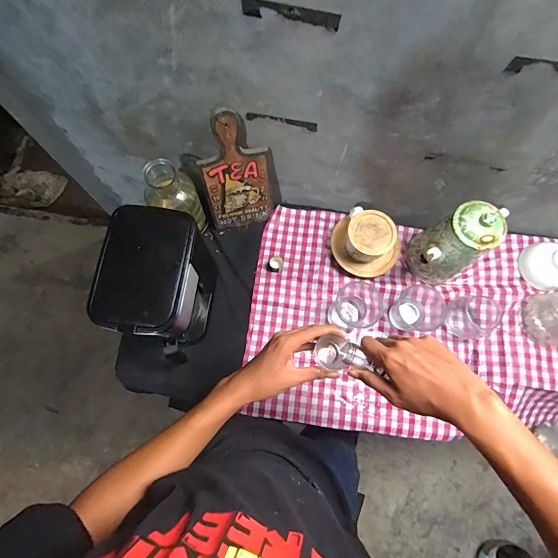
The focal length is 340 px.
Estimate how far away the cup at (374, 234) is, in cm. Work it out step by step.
Opposite edges: (360, 207), (360, 262)
Real size ≈ 12.2 cm
Size in the image = 262 - 207 = 55 px
Distance = focal length * real size / size in the image = 340 * 12.2 / 55 = 75.4 cm
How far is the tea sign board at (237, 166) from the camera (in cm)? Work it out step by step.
Opposite edges: (219, 108), (250, 224)
Real size ≈ 24.8 cm
Size in the image = sqrt((250 - 219)^2 + (224 - 108)^2) = 120 px
Distance = focal length * real size / size in the image = 340 * 24.8 / 120 = 70.3 cm
